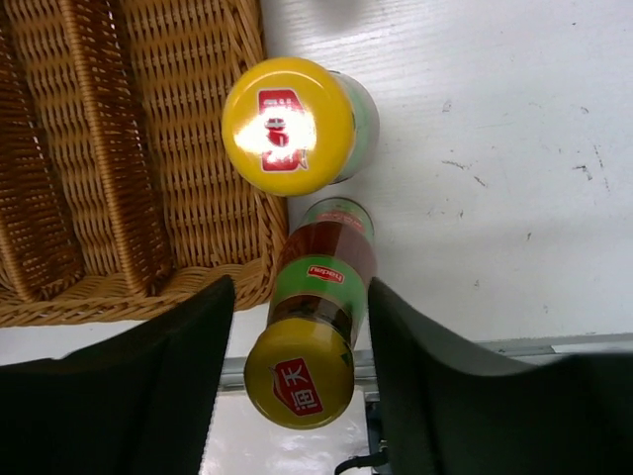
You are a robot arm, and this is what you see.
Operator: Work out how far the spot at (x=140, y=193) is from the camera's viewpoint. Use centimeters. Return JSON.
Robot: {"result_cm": 26.9}
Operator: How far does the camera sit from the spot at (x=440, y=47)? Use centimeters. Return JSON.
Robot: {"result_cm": 25.0}
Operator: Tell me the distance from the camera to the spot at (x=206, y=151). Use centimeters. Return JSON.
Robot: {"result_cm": 27.8}
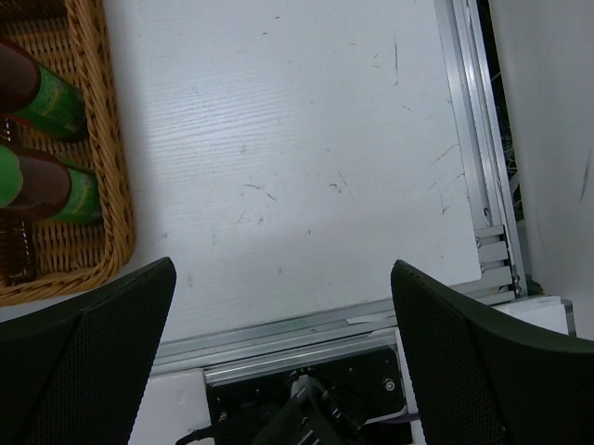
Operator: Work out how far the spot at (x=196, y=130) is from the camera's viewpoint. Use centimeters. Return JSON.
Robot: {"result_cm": 37.0}
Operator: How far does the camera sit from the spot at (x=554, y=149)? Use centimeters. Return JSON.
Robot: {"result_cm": 39.3}
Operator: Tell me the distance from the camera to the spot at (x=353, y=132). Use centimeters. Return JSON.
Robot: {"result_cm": 38.5}
